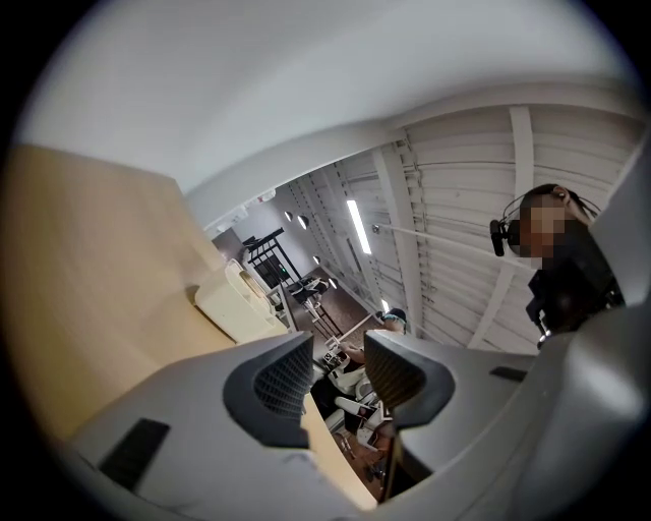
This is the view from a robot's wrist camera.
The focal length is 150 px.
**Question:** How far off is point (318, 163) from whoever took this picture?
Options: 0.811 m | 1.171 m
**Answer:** 1.171 m

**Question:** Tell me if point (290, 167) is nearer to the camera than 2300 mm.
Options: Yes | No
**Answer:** Yes

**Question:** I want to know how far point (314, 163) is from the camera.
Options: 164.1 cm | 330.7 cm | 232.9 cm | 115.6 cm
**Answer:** 115.6 cm

